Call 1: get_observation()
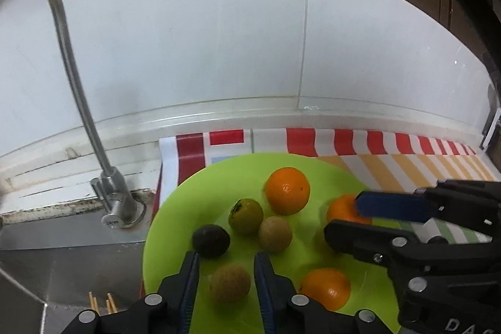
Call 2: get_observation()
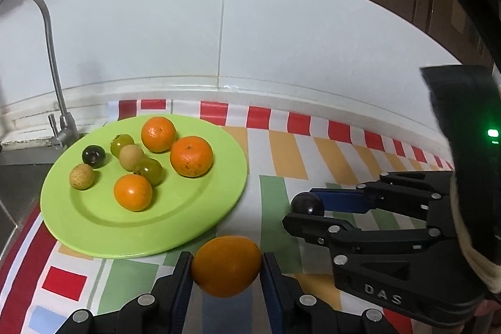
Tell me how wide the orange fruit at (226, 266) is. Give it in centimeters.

approx. 3.6 centimetres

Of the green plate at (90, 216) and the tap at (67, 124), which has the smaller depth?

the green plate

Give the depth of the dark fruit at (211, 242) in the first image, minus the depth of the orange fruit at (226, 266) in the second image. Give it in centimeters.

5.4 centimetres

